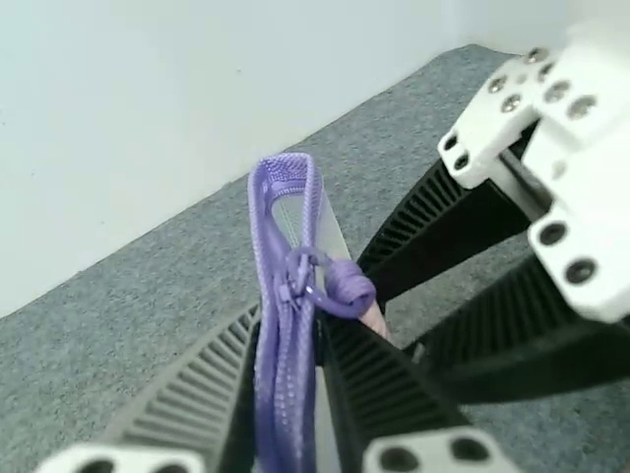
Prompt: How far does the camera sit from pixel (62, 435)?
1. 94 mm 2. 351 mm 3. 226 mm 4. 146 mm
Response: 2. 351 mm

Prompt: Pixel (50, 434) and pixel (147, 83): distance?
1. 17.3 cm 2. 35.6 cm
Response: 2. 35.6 cm

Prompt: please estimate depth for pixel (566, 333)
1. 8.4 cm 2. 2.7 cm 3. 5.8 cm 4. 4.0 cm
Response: 1. 8.4 cm

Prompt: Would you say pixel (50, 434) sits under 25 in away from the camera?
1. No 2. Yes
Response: 2. Yes

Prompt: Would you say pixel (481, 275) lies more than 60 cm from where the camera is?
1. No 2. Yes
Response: 1. No

